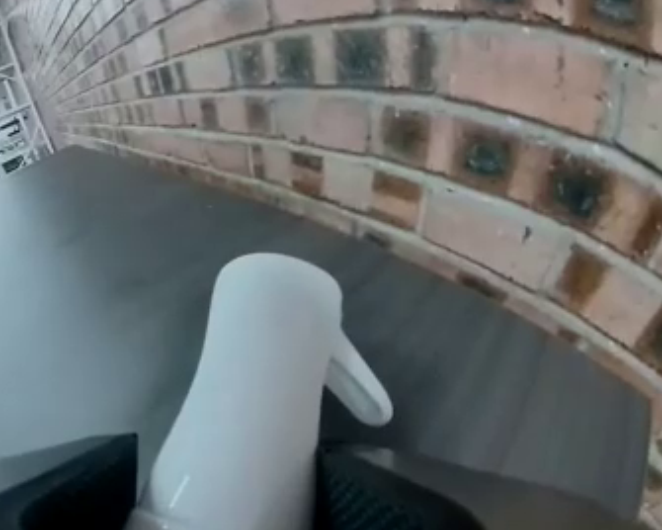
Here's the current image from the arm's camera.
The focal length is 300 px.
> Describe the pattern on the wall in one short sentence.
The wall has rows of pinkish bricks with dark and brown patches, separated by pale mortar lines.
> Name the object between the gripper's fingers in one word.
Bottle
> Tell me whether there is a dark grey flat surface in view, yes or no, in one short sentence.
Yes, there is a dark grey flat surface in view.
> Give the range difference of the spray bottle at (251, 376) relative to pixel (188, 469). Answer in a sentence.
The depth of the spray bottle at (251, 376) minus the depth of pixel (188, 469) comes out to 0.9 inches.
